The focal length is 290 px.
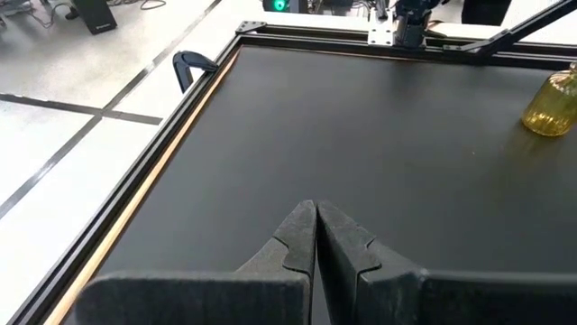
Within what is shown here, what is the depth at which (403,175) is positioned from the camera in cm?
40.4

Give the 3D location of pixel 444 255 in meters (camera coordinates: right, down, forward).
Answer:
(0.174, 0.101, 0.326)

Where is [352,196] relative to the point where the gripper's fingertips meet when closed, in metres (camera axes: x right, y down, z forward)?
(0.071, 0.022, 0.276)

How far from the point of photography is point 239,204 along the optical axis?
1.261 feet

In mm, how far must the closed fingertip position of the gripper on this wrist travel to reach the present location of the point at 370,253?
44

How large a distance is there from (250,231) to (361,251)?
0.304 m

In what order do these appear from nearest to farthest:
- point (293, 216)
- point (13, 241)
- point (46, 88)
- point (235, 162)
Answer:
1. point (293, 216)
2. point (235, 162)
3. point (13, 241)
4. point (46, 88)

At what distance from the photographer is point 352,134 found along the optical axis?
1.510 feet

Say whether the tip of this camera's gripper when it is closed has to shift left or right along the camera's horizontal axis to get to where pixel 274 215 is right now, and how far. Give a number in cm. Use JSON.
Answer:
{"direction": "left", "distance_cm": 3.0}

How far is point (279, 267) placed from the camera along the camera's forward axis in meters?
0.061

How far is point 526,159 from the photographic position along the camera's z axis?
41.1 centimetres

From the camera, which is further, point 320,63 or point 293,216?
point 320,63

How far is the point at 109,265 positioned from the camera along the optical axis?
33.5cm

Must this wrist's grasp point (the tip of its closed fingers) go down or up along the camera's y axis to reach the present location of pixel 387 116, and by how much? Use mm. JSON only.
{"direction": "up", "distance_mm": 101}

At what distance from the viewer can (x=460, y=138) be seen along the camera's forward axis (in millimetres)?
444

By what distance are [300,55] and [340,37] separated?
11.2 centimetres

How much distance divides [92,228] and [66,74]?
272.4 centimetres

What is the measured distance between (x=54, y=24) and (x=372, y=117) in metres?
3.918

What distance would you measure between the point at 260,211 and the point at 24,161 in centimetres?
207.5

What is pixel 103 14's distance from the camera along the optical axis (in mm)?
2830

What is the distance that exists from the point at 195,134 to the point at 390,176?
0.311m

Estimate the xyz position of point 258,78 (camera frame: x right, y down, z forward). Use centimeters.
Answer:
(-6.3, -16.9, 57.5)

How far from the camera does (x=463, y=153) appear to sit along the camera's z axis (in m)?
0.423

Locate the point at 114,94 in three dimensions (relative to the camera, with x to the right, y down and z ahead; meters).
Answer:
(-1.316, -0.528, 2.162)

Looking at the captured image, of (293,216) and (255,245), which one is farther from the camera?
(255,245)

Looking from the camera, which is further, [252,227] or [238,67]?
[238,67]

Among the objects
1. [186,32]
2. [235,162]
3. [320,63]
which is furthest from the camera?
[186,32]
